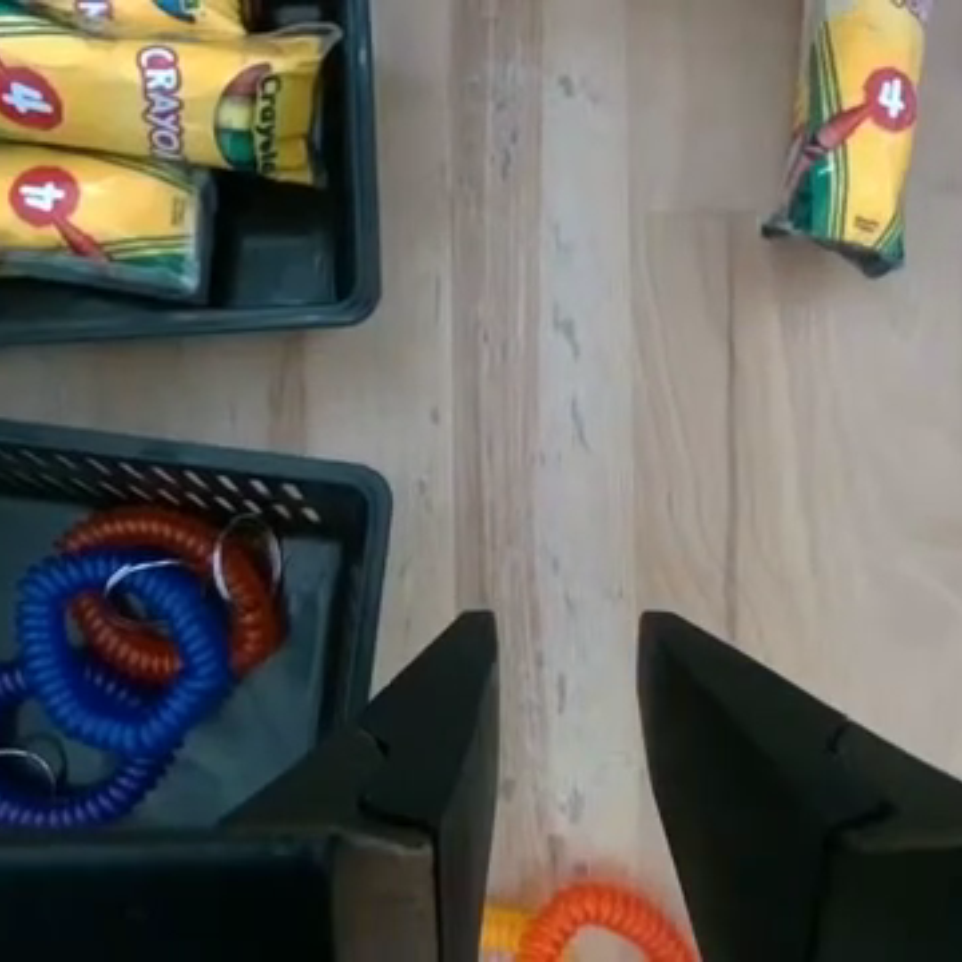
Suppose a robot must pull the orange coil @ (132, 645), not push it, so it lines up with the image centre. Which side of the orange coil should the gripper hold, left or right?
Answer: right
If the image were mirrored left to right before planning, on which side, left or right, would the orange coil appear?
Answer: right
